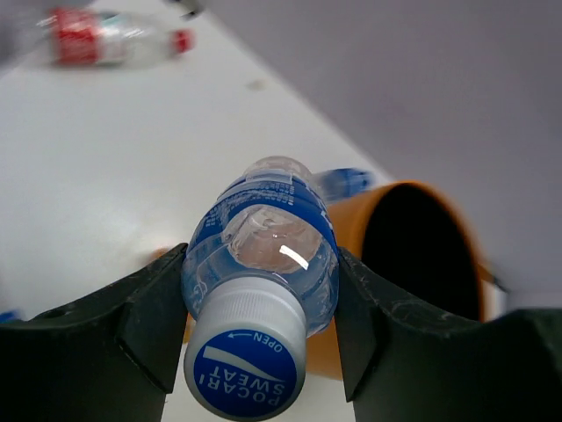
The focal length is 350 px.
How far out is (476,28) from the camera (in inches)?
18.70

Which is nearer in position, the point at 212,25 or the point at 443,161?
the point at 212,25

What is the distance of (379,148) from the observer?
2.346 ft

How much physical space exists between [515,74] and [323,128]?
328mm

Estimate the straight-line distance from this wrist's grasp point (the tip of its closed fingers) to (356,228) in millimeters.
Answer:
188

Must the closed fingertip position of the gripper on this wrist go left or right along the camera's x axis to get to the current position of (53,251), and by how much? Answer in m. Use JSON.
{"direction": "left", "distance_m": 0.261}

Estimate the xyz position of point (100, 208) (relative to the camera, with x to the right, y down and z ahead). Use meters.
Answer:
(-0.228, -0.007, 0.450)

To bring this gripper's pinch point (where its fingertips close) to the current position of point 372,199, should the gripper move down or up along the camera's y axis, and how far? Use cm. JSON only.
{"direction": "up", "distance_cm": 3.2}

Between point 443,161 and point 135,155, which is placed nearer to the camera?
point 135,155

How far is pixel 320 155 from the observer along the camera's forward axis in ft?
2.235

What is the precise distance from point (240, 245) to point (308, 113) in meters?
0.625

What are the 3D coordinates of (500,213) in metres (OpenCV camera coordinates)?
(0.486, -0.002, 0.735)

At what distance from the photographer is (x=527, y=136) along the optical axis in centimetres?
57.4

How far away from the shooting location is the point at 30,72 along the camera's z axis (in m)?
0.445

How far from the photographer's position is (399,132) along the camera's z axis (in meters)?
0.663

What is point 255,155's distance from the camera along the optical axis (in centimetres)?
60.0

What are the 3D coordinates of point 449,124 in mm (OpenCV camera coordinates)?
(311, -160, 609)

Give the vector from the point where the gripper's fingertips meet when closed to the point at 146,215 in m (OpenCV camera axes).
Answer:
(-0.173, -0.015, 0.329)

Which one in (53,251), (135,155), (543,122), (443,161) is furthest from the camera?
(443,161)

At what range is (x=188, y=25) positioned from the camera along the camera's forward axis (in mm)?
592

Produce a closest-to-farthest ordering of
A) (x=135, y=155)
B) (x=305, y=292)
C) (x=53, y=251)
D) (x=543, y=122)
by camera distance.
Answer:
1. (x=305, y=292)
2. (x=53, y=251)
3. (x=135, y=155)
4. (x=543, y=122)

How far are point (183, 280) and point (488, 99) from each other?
2.020ft

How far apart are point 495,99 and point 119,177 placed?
23.04 inches

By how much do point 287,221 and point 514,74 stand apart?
22.13 inches

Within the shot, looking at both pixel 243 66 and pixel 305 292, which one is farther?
pixel 243 66

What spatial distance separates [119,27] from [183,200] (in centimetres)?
24.7

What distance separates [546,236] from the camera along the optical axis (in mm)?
743
